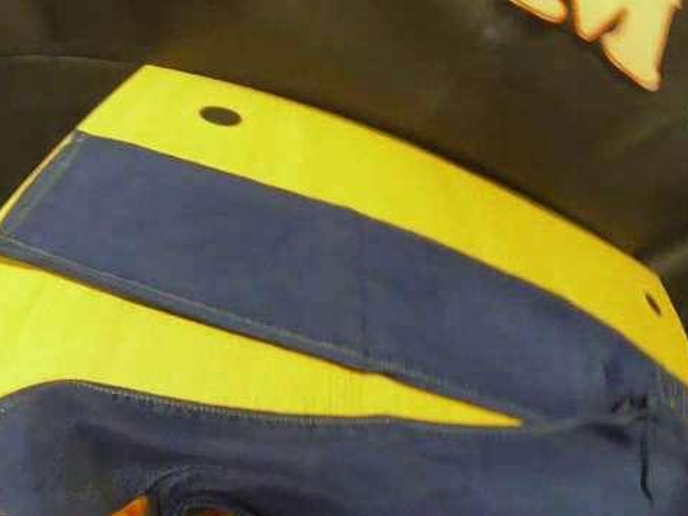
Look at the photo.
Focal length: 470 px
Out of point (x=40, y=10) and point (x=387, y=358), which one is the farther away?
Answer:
point (x=40, y=10)
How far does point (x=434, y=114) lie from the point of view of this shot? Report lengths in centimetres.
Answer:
66.6 cm
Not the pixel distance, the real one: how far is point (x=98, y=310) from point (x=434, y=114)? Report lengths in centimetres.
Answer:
57.8 cm
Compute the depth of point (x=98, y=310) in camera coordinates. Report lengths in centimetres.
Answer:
25.6 cm
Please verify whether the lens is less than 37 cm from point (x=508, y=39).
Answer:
no
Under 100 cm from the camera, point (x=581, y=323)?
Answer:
yes
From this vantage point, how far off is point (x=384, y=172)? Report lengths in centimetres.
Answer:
59.4 cm
